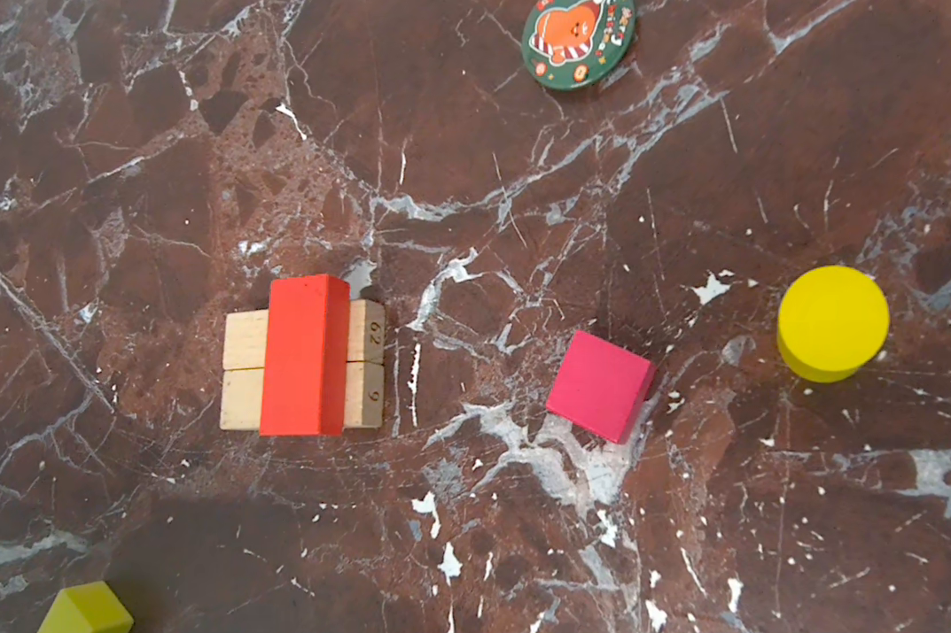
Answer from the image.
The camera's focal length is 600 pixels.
The range from the camera to the yellow cylinder is 0.178 m.
Width-wise, the red block at <605, 376> comes in at 0.031 m.
The red block at <605, 376> lies at roughly 0.214 m from the camera.
